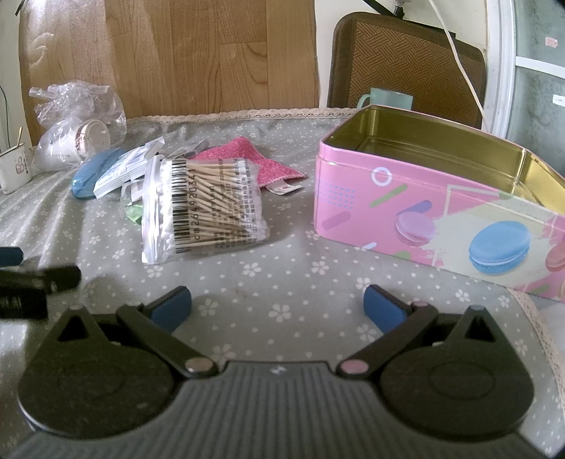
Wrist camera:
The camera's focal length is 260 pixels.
- more remote of the mint cup near 386,100 and the open pink macaron tin near 423,208: mint cup
- more remote of the pink cloth near 272,170 and the flower-print tablecloth near 282,261: pink cloth
- more remote of the blue case near 91,173 and pixel 466,191: blue case near 91,173
